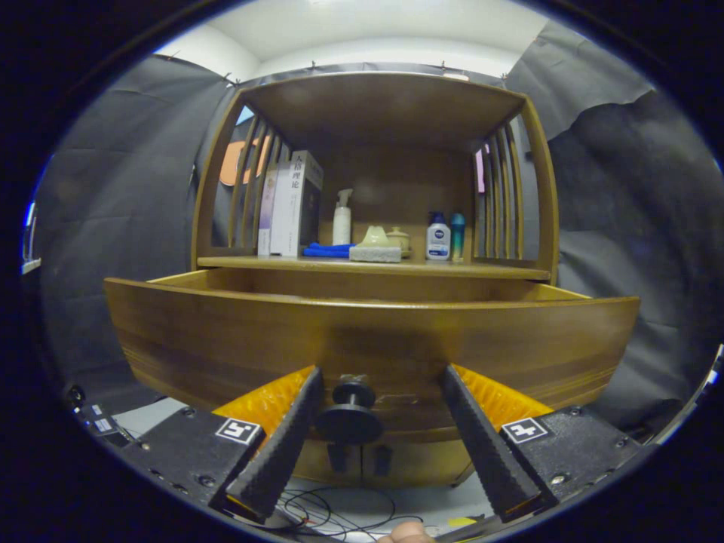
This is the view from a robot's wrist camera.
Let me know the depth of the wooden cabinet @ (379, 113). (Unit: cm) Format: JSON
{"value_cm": 42.9}
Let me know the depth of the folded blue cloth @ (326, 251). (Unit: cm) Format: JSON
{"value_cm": 49.4}
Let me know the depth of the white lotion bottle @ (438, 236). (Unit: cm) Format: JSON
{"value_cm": 58.5}
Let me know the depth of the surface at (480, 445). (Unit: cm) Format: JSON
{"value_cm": 6.2}
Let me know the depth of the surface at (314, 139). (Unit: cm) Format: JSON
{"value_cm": 57.1}
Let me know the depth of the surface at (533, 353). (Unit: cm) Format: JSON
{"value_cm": 13.8}
